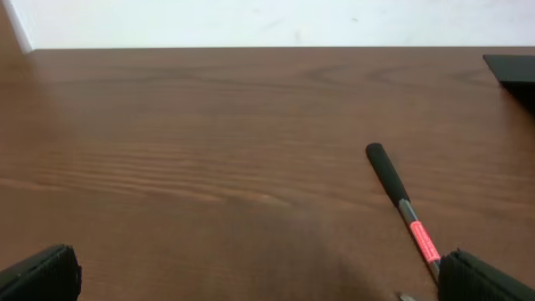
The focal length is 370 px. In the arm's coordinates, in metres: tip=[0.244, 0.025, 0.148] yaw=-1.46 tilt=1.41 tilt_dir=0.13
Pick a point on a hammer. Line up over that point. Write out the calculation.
Hammer: at (407, 221)
Spot straight below the gripper: below the image
Gap right in the image ≈ 0.109 m
Gap up in the image ≈ 0.146 m
Image right, in the arm's axes = (cos(yaw), sin(yaw)) = (cos(-1.46), sin(-1.46)) = (0.111, -0.994)
Image up, in the arm's axes = (-sin(yaw), cos(yaw)) = (0.994, 0.111)
Move = gap right × image right + gap up × image up = 0.109 × (0.111, -0.994) + 0.146 × (0.994, 0.111) = (0.157, -0.092) m
Target = tip + move = (0.244, 0.025) + (0.157, -0.092) = (0.401, -0.067) m
Length of the move = √(0.157² + (-0.092)²) = 0.182 m
Lined up before moving (within 0.02 m)? 0.182 ≥ 0.02, so no
